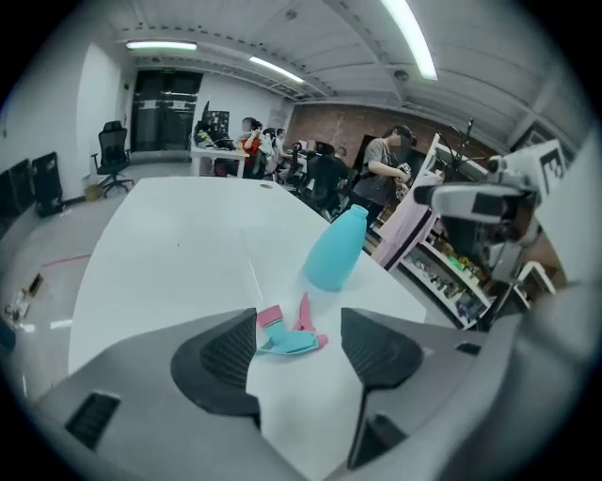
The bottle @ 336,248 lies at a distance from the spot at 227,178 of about 58.6 cm.
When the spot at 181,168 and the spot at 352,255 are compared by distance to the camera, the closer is the spot at 352,255.
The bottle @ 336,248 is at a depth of 20.4 cm.
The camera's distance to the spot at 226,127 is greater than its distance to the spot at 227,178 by 56.9 cm.
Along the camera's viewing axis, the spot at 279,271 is 25.1 cm out.
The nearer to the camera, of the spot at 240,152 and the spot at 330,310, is the spot at 330,310.
